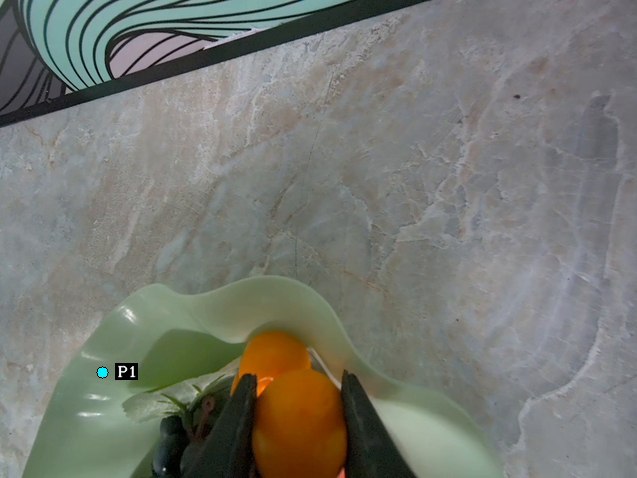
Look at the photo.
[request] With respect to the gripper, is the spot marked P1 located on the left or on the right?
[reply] left
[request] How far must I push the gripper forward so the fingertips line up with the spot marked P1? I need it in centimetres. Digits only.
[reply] 3.6
